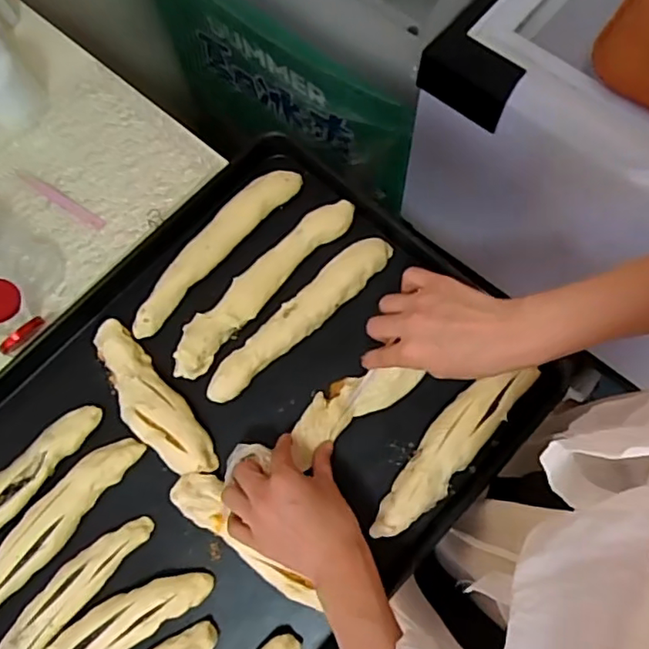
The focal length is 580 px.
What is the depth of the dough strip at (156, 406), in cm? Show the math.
Endpoints: (97, 331), (212, 473)
Physical size ≈ 17.2 cm
Size in pixels = √((212 - 97)² + (473 - 331)²) = 183 px
Distance from the camera = focal length × physical size / size in pixels = 580 × 17.2 / 183 = 54.5 cm
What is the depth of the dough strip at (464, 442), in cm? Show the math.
Endpoints: (506, 373), (377, 538)
Physical size ≈ 18.6 cm
Size in pixels = √((506 - 377)² + (538 - 373)²) = 209 px
Distance from the camera = focal length × physical size / size in pixels = 580 × 18.6 / 209 = 51.6 cm
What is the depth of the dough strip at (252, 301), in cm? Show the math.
Endpoints: (348, 201), (173, 375)
Physical size ≈ 24.6 cm
Size in pixels = √((348 - 173)² + (375 - 201)²) = 247 px
Distance from the camera = focal length × physical size / size in pixels = 580 × 24.6 / 247 = 57.8 cm
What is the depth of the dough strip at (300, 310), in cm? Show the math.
Endpoints: (210, 400), (383, 241)
Physical size ≈ 22.9 cm
Size in pixels = √((383 - 210)² + (400 - 241)²) = 235 px
Distance from the camera = focal length × physical size / size in pixels = 580 × 22.9 / 235 = 56.5 cm
